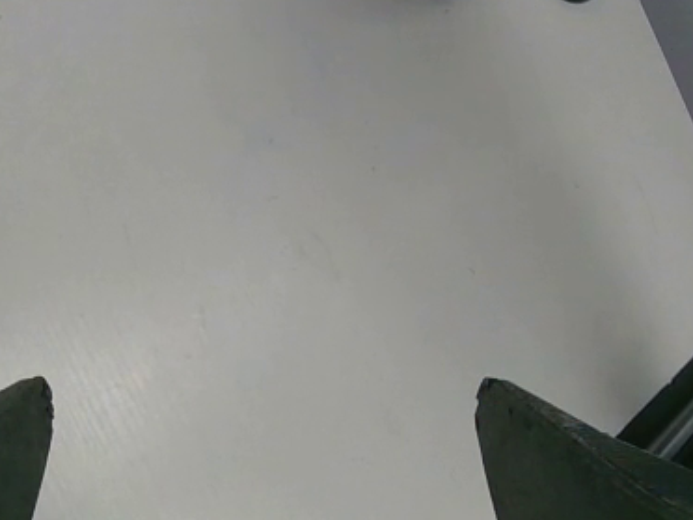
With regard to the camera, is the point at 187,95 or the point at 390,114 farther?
the point at 390,114

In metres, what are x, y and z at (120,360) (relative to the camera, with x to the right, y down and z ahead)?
(-0.112, 0.049, 0.350)

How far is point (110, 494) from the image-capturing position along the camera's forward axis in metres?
0.33

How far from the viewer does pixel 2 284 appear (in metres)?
0.33

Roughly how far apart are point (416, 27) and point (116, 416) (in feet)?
1.16

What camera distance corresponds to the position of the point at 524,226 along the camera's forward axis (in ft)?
1.85

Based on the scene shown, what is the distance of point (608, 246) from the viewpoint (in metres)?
0.62

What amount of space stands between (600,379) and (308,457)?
0.910 ft

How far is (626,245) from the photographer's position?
25.20 inches

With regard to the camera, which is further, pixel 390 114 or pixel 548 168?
pixel 548 168

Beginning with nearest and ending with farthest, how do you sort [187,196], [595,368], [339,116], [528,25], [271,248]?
1. [187,196]
2. [271,248]
3. [339,116]
4. [595,368]
5. [528,25]

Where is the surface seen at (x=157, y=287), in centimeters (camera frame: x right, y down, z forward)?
(-9.8, 1.4, 37.1)

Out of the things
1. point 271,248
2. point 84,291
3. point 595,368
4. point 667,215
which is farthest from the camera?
point 667,215

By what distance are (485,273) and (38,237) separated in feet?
1.01

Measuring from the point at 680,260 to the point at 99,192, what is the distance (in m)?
0.53

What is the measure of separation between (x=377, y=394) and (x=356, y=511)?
70mm

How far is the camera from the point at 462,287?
508 mm

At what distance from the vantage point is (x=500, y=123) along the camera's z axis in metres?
0.58

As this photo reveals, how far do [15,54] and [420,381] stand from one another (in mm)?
297

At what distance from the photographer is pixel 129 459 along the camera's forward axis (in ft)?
1.11

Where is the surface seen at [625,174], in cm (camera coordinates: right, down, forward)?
(23.9, -7.3, 66.3)

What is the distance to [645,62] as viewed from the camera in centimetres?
73.1

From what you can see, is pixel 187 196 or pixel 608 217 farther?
pixel 608 217
